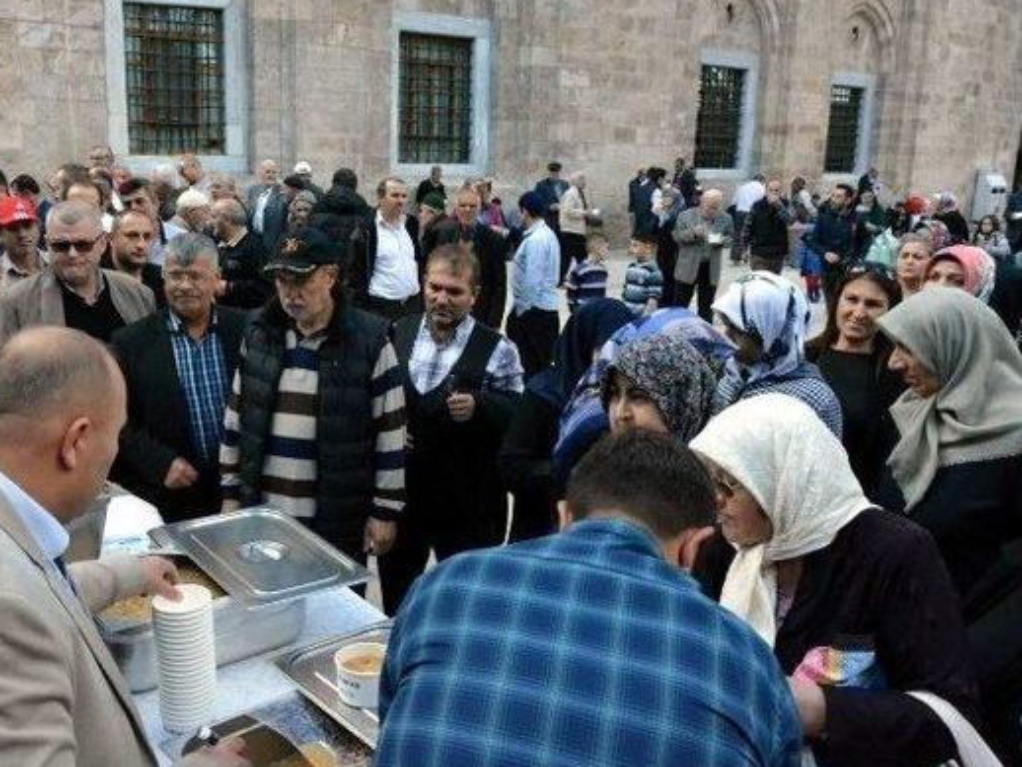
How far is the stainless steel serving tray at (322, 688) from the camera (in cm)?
203.7
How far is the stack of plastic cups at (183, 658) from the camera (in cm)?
187.3
